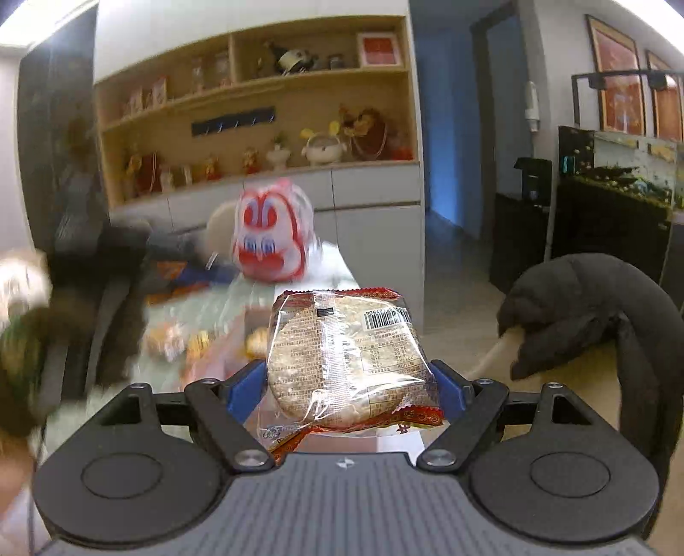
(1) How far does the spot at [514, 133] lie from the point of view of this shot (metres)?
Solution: 2.22
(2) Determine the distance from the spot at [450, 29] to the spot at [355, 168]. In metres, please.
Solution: 2.38
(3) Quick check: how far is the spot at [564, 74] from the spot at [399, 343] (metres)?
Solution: 2.41
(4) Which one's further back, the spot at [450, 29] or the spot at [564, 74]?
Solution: spot at [450, 29]
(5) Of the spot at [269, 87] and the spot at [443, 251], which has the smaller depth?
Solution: spot at [269, 87]
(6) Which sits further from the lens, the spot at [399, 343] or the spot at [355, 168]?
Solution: spot at [355, 168]
